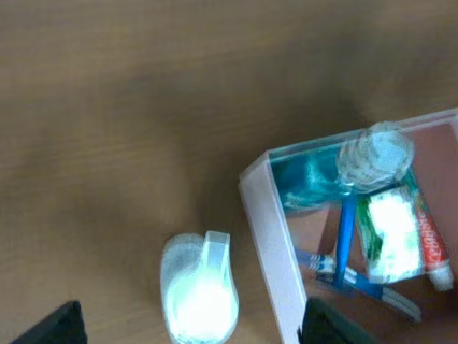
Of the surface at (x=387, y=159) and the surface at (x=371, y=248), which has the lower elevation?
The surface at (x=371, y=248)

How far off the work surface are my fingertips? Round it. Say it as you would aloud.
Twenty-six centimetres

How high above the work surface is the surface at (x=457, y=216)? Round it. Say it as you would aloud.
Five centimetres

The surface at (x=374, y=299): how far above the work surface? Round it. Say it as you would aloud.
Zero centimetres

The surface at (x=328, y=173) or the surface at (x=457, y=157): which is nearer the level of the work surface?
The surface at (x=457, y=157)

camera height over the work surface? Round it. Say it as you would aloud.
Thirty-six centimetres

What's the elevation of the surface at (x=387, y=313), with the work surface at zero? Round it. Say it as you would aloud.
Zero centimetres

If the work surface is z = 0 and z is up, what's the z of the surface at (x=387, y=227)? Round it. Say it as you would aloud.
Three centimetres

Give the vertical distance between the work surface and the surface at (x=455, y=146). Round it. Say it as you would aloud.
Seven centimetres

